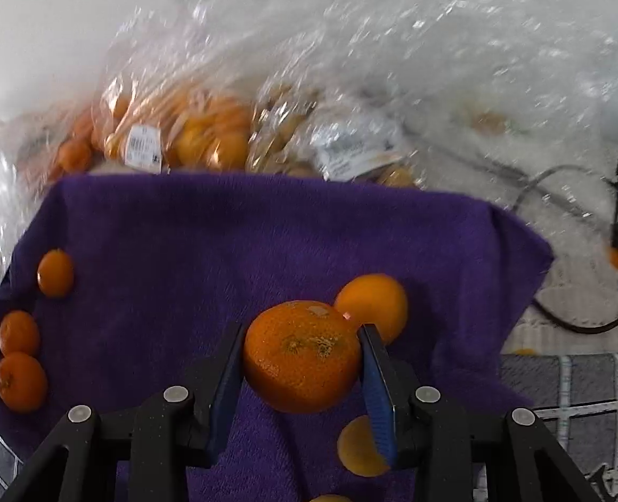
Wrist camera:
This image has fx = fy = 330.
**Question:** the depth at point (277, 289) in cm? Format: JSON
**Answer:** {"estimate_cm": 17.4}

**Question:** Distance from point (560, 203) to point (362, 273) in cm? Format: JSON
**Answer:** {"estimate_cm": 14.8}

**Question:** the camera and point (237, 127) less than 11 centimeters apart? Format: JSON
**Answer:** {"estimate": false}

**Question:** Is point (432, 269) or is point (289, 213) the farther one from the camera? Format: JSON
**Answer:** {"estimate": "point (289, 213)"}

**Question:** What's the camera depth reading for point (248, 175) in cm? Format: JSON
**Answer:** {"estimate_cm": 18.2}

